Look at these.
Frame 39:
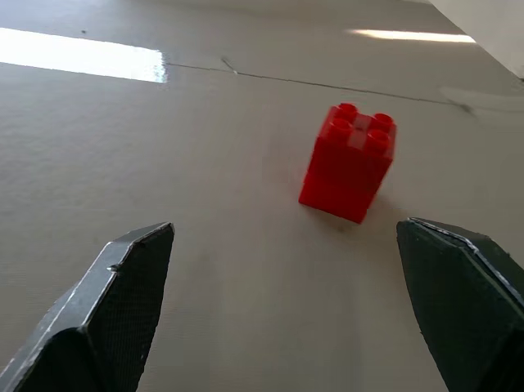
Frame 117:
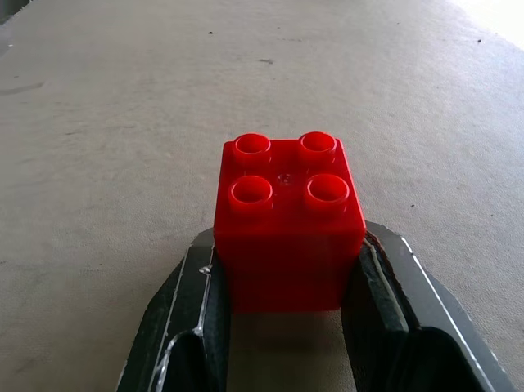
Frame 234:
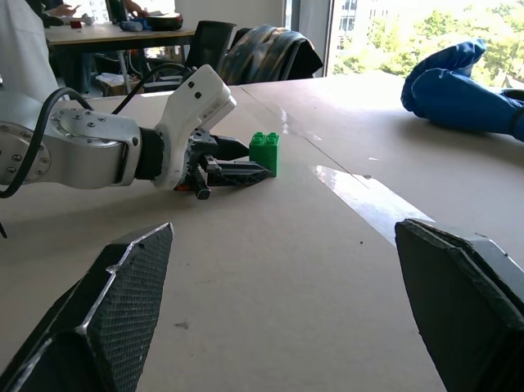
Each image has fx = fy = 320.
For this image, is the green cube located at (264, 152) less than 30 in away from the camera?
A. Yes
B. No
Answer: A
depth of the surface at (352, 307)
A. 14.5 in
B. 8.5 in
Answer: B
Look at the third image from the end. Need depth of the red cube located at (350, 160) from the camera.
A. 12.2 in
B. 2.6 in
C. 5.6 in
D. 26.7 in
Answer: C
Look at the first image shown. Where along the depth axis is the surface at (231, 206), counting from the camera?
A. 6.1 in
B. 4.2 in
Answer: A
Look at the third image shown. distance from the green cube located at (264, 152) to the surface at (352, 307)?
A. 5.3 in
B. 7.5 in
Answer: B
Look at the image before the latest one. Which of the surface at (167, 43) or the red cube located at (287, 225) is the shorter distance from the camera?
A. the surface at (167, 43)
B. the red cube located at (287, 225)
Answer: B
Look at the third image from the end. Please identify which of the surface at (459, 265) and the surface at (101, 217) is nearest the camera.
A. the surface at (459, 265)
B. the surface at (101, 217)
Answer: A
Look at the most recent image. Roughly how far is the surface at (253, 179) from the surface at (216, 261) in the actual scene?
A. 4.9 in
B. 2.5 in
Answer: A
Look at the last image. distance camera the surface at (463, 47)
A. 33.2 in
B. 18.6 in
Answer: B
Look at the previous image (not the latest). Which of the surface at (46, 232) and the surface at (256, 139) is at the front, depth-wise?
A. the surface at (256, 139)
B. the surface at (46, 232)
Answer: A
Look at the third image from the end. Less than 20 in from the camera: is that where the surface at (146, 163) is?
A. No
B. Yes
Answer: B
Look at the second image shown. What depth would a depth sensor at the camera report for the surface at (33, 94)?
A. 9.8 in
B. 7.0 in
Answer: B
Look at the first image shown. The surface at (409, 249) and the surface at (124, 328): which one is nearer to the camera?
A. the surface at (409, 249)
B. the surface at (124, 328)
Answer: B
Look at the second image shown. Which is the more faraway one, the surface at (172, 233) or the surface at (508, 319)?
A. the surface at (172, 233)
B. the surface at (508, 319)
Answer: A
